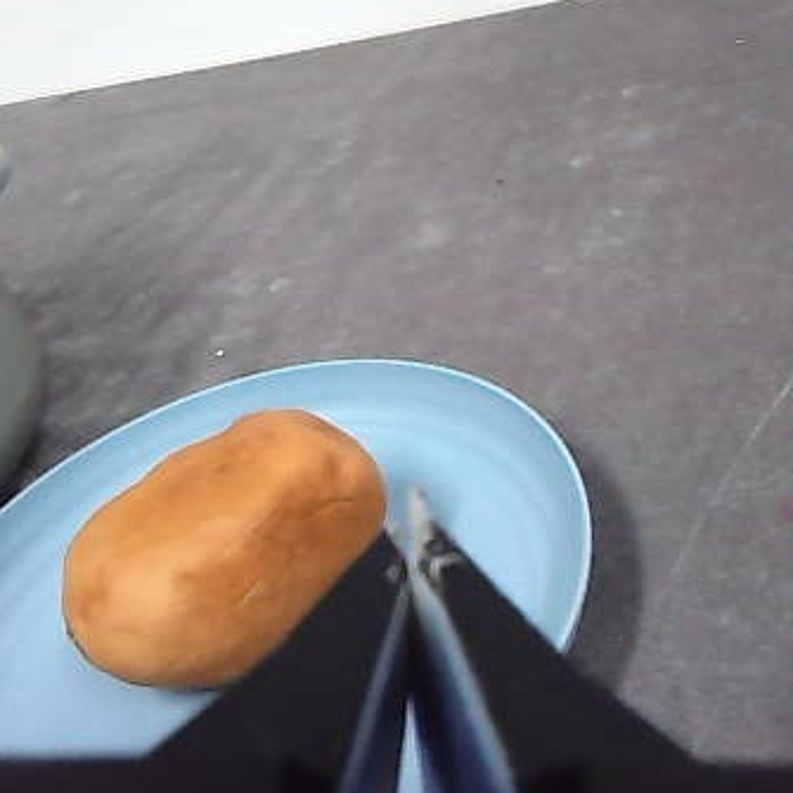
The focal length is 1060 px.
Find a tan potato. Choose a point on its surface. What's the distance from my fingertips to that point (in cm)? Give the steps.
Where the fingertips would meet: at (413, 552), depth ~ 13.4 cm
Tan potato: at (202, 564), depth ~ 26.5 cm
Ahead = object depth - fingertip depth = 26.5 - 13.4 = 13.1 cm
Right of the fingertips ~ -5.2 cm
Down from the fingertips ~ 2.8 cm
Total distance = sqrt(ahead**2 + right**2 + down**2) = sqrt(13.1**2 + (-5.2)**2 + 2.8**2) = 14.4 cm
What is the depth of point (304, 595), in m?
0.281
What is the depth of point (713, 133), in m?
0.510
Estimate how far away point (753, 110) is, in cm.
51.9
